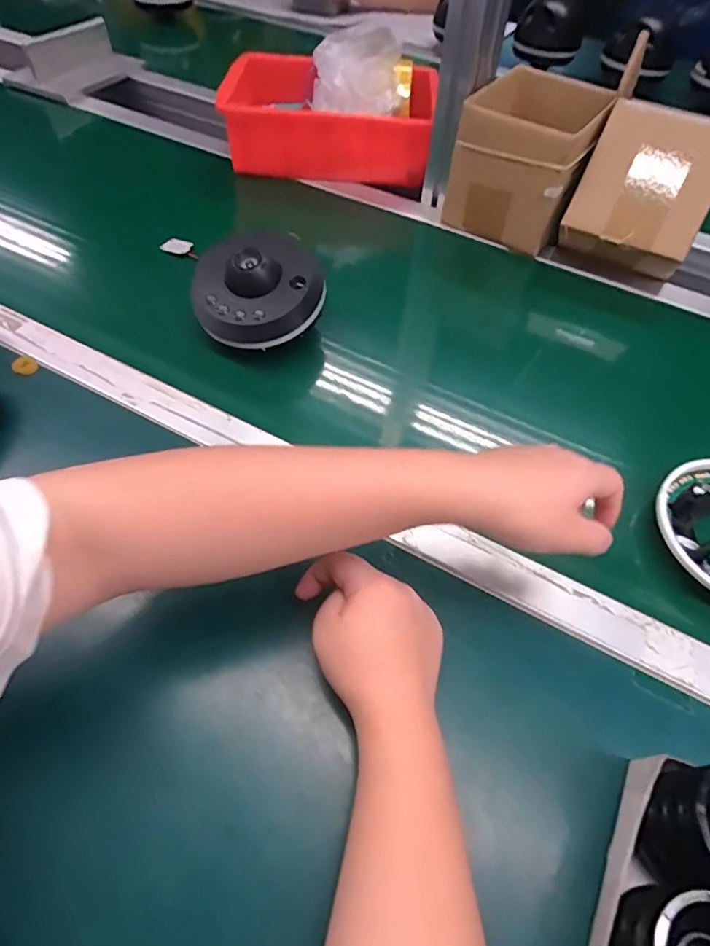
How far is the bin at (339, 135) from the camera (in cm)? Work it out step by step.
Opposite edges: (215, 107), (432, 127)
Actual size ≈ 31.8 cm
Size in pixels = sqrt((432 - 215)^2 + (127 - 107)^2) = 218 px
Focal length ≈ 520 px
Distance = focal length * actual size / size in pixels = 520 * 31.8 / 218 = 75.9 cm
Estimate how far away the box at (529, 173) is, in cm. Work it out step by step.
Opposite edges: (549, 73), (490, 241)
Actual size ≈ 22.2 cm
Size in pixels = sqrt((549 - 490)^2 + (241 - 73)^2) = 178 px
Distance = focal length * actual size / size in pixels = 520 * 22.2 / 178 = 64.9 cm
